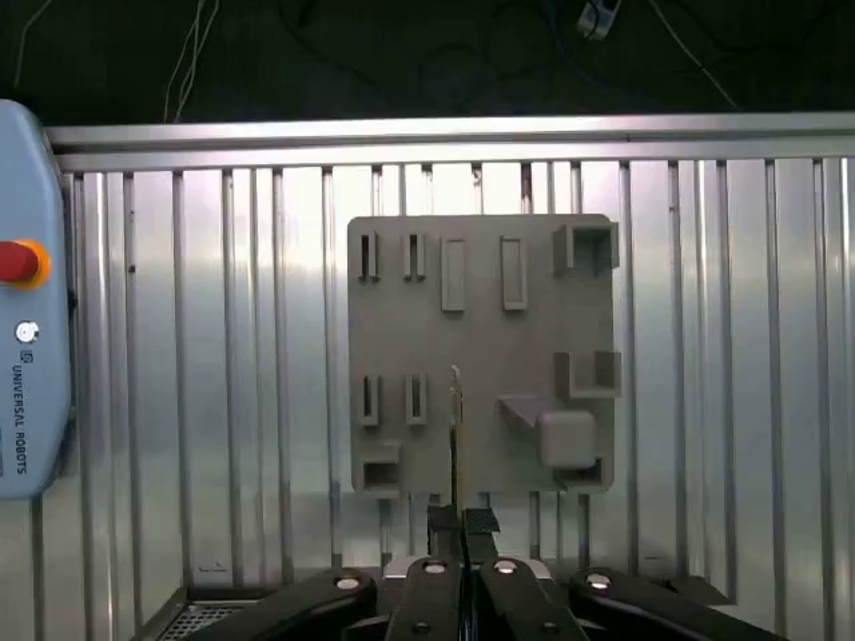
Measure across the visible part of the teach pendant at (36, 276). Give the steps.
Actual size: about 28.1 cm
Opposite edges: (36, 119), (36, 494)
Size in the image = 494 - 119 = 375 px
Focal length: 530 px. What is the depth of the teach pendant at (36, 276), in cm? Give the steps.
Depth = focal length * actual size / size in the image = 530 * 28.1 / 375 = 39.7 cm
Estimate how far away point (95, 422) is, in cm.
41.9
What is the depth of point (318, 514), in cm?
42.1
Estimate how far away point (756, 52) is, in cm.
126.1
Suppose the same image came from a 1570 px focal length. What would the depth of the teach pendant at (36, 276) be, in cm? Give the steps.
Depth = focal length * actual size / size in the image = 1570 * 28.1 / 375 = 117.6 cm
